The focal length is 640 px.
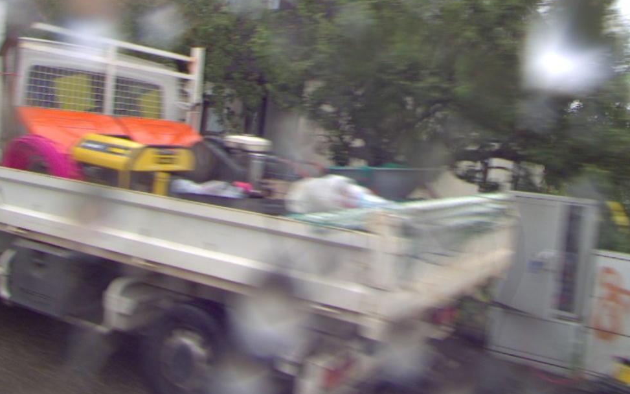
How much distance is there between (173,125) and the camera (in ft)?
19.3

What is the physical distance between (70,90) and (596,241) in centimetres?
454

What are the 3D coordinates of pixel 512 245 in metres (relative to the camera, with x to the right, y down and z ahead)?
(1.45, 0.34, 4.61)

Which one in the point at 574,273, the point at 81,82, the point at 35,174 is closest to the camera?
the point at 35,174

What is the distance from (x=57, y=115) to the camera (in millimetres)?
4916

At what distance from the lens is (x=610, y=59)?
5823 mm

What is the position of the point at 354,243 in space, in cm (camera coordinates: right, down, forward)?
(19, 21, 301)

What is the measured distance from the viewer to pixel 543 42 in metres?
6.73

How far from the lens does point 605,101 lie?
5.13 m

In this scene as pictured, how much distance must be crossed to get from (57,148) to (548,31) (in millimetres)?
4250

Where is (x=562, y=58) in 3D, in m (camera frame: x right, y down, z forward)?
(2.15, -1.15, 5.38)

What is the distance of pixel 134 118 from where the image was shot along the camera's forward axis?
557 centimetres

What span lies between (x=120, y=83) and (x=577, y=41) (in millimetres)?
4530

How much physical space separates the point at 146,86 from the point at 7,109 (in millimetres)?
1249

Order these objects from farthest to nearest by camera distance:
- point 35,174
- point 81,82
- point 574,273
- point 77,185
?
point 574,273 → point 81,82 → point 35,174 → point 77,185

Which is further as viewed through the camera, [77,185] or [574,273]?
[574,273]

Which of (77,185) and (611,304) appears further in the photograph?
(611,304)

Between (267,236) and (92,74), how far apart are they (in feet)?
8.43

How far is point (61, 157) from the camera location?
4.27 m

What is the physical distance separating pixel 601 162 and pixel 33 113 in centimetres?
480

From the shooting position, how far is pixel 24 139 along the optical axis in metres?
4.51

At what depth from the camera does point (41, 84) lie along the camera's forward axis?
480cm

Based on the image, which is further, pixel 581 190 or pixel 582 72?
pixel 581 190
